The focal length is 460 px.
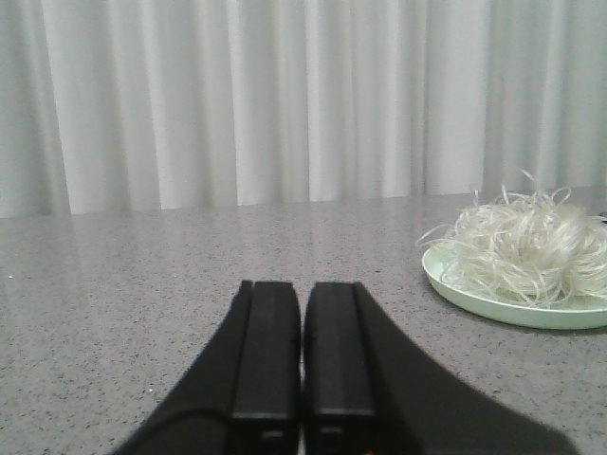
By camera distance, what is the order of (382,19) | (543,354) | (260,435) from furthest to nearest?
(382,19) → (543,354) → (260,435)

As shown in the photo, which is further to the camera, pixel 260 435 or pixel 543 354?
pixel 543 354

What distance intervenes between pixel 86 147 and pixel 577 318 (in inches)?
28.84

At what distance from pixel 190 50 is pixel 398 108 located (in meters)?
0.35

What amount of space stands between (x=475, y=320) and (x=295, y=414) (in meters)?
0.33

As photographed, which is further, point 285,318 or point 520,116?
point 520,116

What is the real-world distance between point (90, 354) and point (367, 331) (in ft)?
1.04

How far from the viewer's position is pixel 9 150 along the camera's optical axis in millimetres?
771

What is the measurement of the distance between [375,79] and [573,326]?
532 mm

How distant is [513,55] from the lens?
78.3 centimetres

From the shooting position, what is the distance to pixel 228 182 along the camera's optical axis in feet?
2.66

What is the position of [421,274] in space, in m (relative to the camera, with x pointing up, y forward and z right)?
(-0.068, 0.464, 0.117)

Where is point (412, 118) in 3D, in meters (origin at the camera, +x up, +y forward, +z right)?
(0.151, 0.801, 0.185)

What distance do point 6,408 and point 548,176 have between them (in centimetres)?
82.9

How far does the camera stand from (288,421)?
71mm

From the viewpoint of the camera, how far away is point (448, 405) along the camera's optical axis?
0.07 meters

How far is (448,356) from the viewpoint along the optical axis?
1.058 ft

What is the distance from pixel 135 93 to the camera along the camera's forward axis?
2.515ft

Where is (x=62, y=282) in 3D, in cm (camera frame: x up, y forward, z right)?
(-8.0, 49.1, -25.4)

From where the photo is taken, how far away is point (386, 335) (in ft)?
0.29

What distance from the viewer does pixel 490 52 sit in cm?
77.1

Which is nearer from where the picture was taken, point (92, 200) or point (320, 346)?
point (320, 346)

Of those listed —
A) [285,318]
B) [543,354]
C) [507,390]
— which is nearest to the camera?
[285,318]
